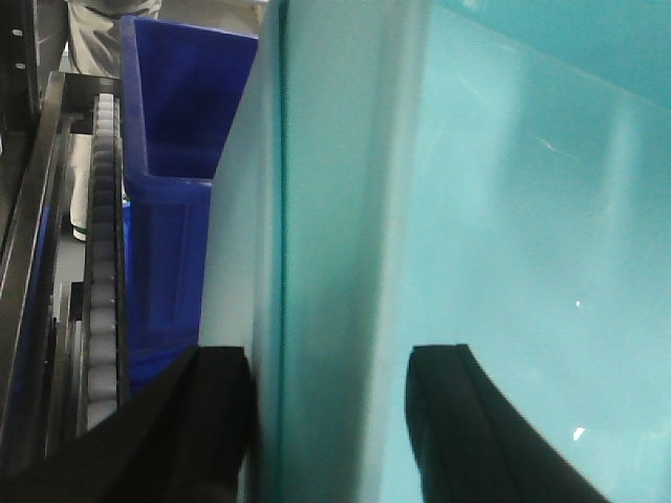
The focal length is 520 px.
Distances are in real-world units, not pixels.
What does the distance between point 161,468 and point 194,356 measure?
28 millimetres

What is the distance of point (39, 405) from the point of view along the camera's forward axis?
39.8 centimetres

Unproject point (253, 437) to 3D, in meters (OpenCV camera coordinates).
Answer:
(-0.015, 0.044, 0.109)

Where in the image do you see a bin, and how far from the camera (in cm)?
(503,232), 22.9 cm

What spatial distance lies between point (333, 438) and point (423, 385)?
18mm

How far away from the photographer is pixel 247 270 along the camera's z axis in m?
0.149

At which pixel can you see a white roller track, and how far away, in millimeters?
(103,263), 517 millimeters

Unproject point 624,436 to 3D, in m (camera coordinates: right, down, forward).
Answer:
(0.137, 0.095, 0.238)

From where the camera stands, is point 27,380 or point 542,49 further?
point 27,380

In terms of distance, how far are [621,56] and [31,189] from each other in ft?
1.773

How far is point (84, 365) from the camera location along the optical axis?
43.5 cm

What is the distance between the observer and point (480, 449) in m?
0.073

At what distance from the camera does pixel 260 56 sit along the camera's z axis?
147 millimetres

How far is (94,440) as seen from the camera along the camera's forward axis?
75 mm

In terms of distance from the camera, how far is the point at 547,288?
0.756 ft

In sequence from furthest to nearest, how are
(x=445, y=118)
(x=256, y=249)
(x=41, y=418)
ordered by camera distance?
(x=41, y=418)
(x=445, y=118)
(x=256, y=249)

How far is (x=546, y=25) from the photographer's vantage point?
0.718 feet

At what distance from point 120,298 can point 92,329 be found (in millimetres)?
38

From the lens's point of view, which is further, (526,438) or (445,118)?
(445,118)
